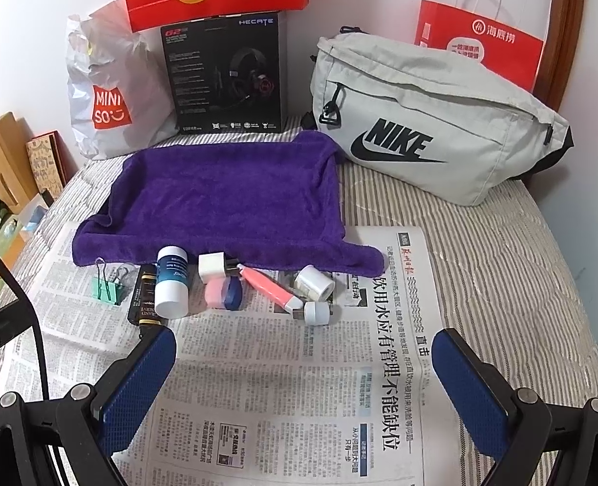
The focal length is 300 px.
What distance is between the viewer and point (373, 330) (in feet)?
0.930

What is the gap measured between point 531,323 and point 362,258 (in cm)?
23.2

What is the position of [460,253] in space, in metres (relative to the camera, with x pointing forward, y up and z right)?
(0.345, -0.014, 0.207)

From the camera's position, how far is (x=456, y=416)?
21.6 cm

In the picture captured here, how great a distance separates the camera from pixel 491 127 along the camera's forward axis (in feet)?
1.041

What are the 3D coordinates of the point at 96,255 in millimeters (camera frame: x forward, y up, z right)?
(336, -17, -272)

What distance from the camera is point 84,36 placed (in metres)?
0.279

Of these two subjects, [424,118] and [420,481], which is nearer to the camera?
[420,481]

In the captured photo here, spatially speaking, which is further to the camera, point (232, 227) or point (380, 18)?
point (380, 18)

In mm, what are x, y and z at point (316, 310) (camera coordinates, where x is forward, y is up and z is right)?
(284, -65, 17)

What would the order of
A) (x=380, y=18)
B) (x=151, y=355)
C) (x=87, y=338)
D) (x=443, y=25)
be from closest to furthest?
1. (x=151, y=355)
2. (x=87, y=338)
3. (x=443, y=25)
4. (x=380, y=18)

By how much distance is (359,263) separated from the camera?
319 mm

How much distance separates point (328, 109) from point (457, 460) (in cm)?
46.9

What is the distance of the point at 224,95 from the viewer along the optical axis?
488 millimetres

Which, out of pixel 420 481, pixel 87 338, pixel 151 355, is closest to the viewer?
pixel 151 355

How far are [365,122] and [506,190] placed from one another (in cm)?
28.9

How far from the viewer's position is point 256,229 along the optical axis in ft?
1.218

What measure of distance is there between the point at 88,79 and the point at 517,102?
0.637 metres

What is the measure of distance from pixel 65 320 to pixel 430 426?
41.8cm

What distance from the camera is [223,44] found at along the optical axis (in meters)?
0.411

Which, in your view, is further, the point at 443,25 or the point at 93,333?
the point at 443,25

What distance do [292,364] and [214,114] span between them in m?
0.465

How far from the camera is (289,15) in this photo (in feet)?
1.441
